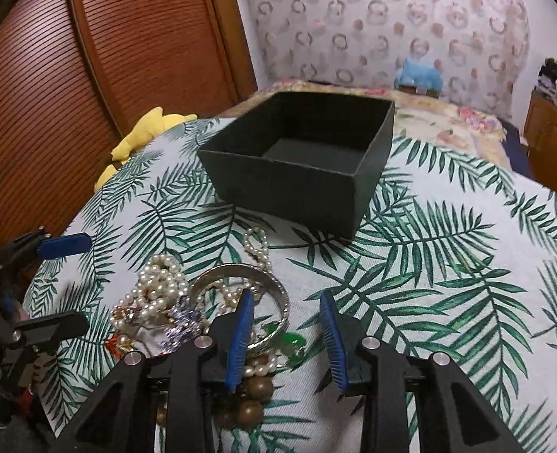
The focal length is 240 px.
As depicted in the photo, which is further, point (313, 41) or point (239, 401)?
point (313, 41)

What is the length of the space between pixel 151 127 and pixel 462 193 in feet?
2.45

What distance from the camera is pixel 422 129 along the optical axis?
0.78m

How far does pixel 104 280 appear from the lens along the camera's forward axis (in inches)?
7.35

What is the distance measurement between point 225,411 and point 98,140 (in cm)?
102.3

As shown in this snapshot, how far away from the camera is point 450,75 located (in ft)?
3.83

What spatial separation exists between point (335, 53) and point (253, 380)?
2.15 meters

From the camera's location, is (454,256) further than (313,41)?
No

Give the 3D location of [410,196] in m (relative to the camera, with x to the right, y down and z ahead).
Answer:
(0.108, -0.026, 0.175)

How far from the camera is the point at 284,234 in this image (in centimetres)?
17.6

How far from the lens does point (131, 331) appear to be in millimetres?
136

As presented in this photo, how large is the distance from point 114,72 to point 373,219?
104.0 centimetres

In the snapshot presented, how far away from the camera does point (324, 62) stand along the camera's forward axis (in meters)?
1.66

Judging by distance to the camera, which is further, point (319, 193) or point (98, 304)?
point (98, 304)

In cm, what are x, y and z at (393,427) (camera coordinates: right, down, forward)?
(2.9, 5.1, 3.9)

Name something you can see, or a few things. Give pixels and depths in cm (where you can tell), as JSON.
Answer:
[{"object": "box", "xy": [288, 179], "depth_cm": 14.5}, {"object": "brown beads", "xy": [249, 407], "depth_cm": 9.0}, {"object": "bangle", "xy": [246, 271]}, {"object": "pearl strands", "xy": [160, 282]}, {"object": "cloth", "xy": [443, 268], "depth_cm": 12.9}]

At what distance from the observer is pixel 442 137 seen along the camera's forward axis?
722 millimetres

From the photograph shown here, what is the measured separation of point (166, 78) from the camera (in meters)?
0.84
